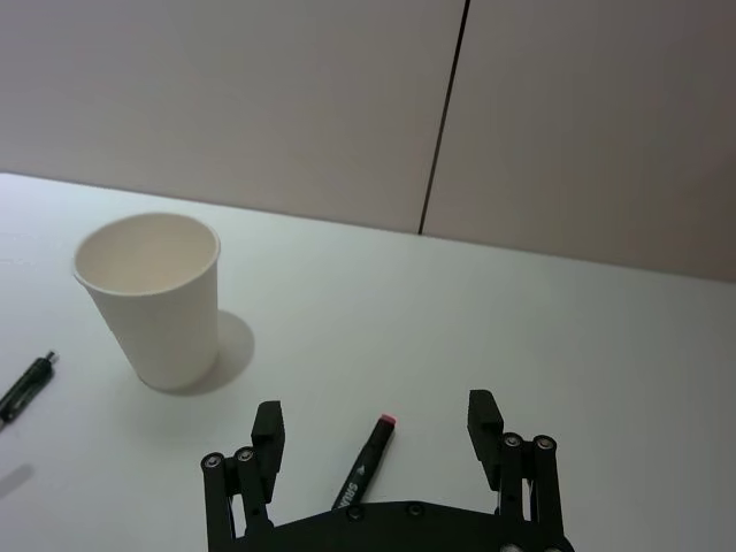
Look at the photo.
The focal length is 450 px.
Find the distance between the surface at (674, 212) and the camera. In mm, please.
432 millimetres

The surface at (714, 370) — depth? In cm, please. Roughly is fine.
44 centimetres

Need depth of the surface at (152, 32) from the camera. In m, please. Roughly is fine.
0.42 metres

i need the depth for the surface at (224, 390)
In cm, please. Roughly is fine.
37 centimetres

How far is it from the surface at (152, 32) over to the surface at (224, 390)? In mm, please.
340 millimetres

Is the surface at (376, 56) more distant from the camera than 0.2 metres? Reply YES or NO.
YES

